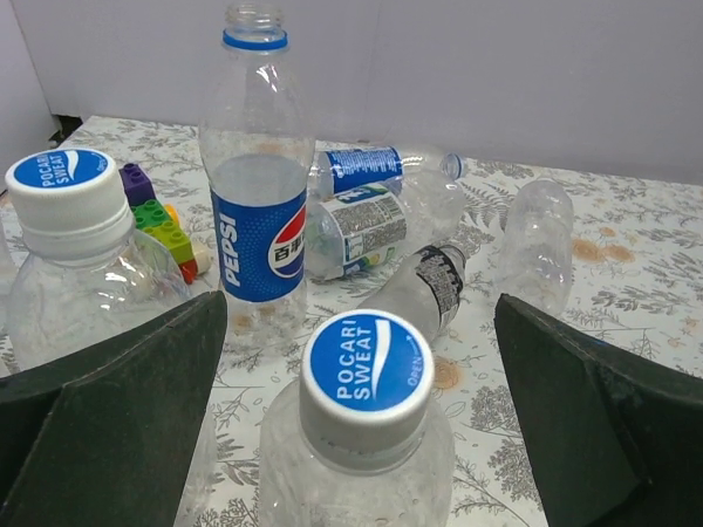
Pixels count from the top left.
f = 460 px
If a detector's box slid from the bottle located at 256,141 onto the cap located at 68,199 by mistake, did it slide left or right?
Left.
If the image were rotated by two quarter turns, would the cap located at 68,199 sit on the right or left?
Right.
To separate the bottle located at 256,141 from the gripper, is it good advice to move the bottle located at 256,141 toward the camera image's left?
Yes.
